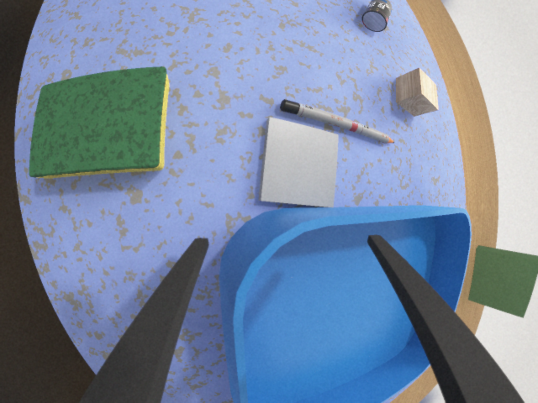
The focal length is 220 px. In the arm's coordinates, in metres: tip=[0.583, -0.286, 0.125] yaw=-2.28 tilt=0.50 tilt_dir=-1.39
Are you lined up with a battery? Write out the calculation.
Battery: at (377, 15)
Where the gripper would land: (263, 227)
Gap right in the image: about 0.137 m
Gap up in the image: about 0.243 m
Image right, in the arm's axes = (cos(yaw), sin(yaw)) = (cos(-2.28), sin(-2.28)) = (-0.651, -0.759)
Image up, in the arm's axes = (-sin(yaw), cos(yaw)) = (0.759, -0.651)
Move = gap right * image right + gap up * image up = 0.137 * (-0.651, -0.759) + 0.243 * (0.759, -0.651) = (0.095, -0.262) m
Goal = tip + move = (0.583, -0.286) + (0.095, -0.262) = (0.678, -0.548) m
Distance to move = sqrt(0.095^2 + (-0.262)^2) = 0.279 m
Lined up (within 0.02 m)? 0.279 >= 0.02, so no
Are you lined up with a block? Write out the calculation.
Block: at (416, 92)
Where the gripper would land: (263, 227)
Gap right in the image: about 0.169 m
Gap up in the image: about 0.137 m
Image right, in the arm's axes = (cos(yaw), sin(yaw)) = (cos(-2.28), sin(-2.28)) = (-0.651, -0.759)
Image up, in the arm's axes = (-sin(yaw), cos(yaw)) = (0.759, -0.651)
Move = gap right * image right + gap up * image up = 0.169 * (-0.651, -0.759) + 0.137 * (0.759, -0.651) = (-0.006, -0.217) m
Goal = tip + move = (0.583, -0.286) + (-0.006, -0.217) = (0.577, -0.503) m
Distance to move = sqrt((-0.006)^2 + (-0.217)^2) = 0.217 m
Lined up (within 0.02 m)? 0.217 >= 0.02, so no
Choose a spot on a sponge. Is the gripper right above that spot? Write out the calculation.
Sponge: at (101, 124)
Where the gripper would land: (263, 227)
Gap right in the image: about -0.113 m
Gap up in the image: about 0.070 m
Image right, in the arm's axes = (cos(yaw), sin(yaw)) = (cos(-2.28), sin(-2.28)) = (-0.651, -0.759)
Image up, in the arm's axes = (-sin(yaw), cos(yaw)) = (0.759, -0.651)
Move = gap right * image right + gap up * image up = -0.113 * (-0.651, -0.759) + 0.070 * (0.759, -0.651) = (0.127, 0.040) m
Goal = tip + move = (0.583, -0.286) + (0.127, 0.040) = (0.710, -0.246) m
Distance to move = sqrt(0.127^2 + 0.040^2) = 0.133 m
Lined up (within 0.02 m)? 0.133 >= 0.02, so no
